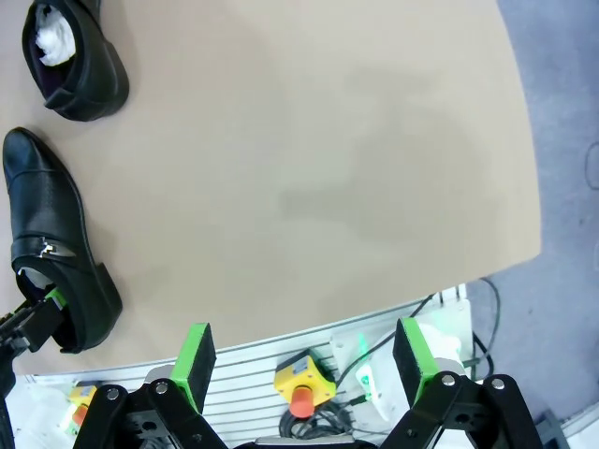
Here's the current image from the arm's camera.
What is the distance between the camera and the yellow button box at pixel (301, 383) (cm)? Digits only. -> 50.5
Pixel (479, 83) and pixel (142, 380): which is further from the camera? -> pixel (142, 380)
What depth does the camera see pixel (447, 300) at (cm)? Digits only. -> 51.6
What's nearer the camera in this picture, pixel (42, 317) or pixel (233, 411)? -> pixel (42, 317)
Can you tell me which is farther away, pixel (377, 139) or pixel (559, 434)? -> pixel (559, 434)
